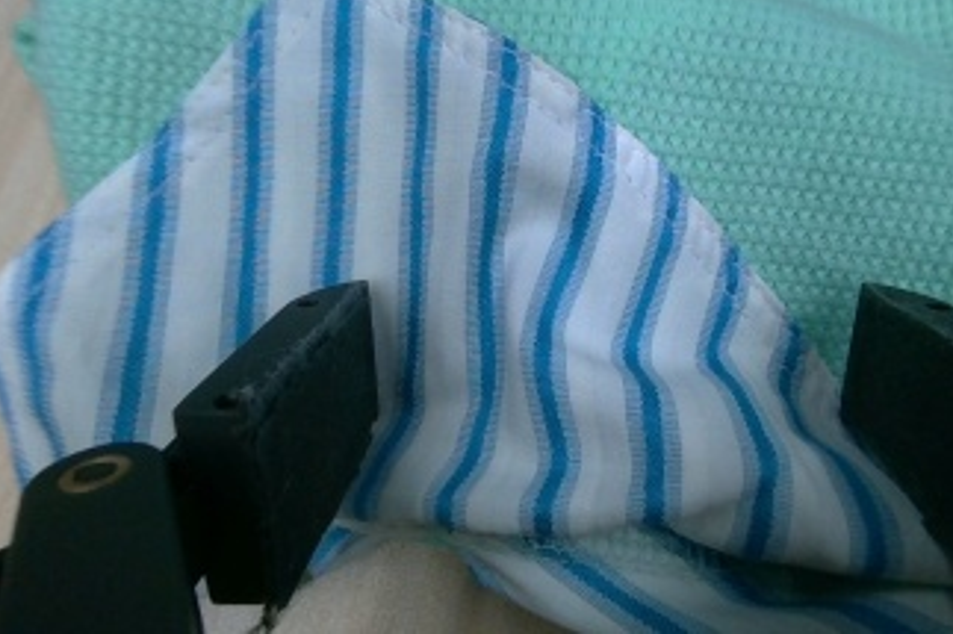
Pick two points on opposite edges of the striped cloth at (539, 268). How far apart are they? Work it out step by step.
True span ≈ 6.8 cm
Opposite edges: (463, 551), (585, 99)
Span in pixels = √((585 − 463)² + (551 − 99)²) = 468 px
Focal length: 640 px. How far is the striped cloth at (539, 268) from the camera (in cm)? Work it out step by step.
Depth = focal length × true span / span in pixels = 640 × 6.8 / 468 = 9.3 cm
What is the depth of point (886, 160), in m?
0.111
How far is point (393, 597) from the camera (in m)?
0.106
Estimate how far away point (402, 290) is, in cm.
9.6
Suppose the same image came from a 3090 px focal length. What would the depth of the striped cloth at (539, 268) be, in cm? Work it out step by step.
Depth = focal length × true span / span in pixels = 3090 × 6.8 / 468 = 44.9 cm
